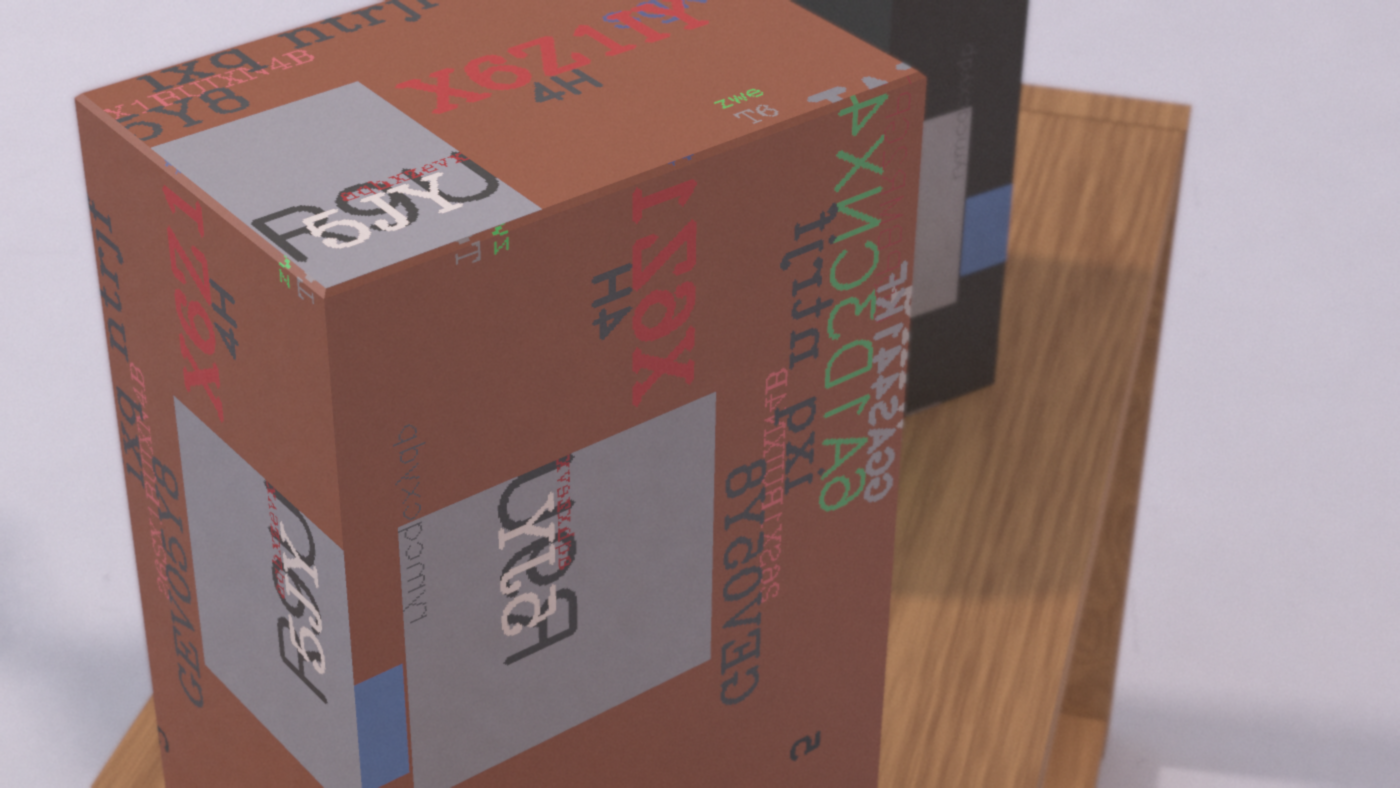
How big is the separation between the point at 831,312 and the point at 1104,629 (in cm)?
45.2

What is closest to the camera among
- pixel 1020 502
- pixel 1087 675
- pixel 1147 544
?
pixel 1020 502

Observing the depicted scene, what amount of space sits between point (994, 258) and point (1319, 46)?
28.02 inches

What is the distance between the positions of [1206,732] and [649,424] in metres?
0.52

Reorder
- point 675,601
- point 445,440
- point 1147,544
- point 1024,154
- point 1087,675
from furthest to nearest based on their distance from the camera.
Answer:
point 1147,544, point 1087,675, point 1024,154, point 675,601, point 445,440

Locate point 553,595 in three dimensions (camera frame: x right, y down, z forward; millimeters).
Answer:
(-19, 27, 351)

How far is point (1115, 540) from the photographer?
77.4cm

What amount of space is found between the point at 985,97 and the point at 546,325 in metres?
0.24

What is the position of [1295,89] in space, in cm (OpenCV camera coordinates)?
(27.1, -13.8, 119.9)

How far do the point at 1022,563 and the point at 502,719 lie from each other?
208 millimetres

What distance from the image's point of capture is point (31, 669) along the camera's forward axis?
2.787ft

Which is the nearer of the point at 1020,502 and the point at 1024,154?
the point at 1020,502

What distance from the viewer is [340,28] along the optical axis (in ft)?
1.18

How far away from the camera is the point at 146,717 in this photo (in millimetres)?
498

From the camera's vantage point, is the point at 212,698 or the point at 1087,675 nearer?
the point at 212,698

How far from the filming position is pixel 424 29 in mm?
359

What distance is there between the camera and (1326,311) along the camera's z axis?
104.1 centimetres

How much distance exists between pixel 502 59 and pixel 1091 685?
496 mm

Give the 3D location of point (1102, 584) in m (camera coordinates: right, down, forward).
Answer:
(0.120, 0.057, 0.784)

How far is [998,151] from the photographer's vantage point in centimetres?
55.9

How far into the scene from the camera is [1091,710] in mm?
811

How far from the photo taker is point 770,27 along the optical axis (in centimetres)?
36.1
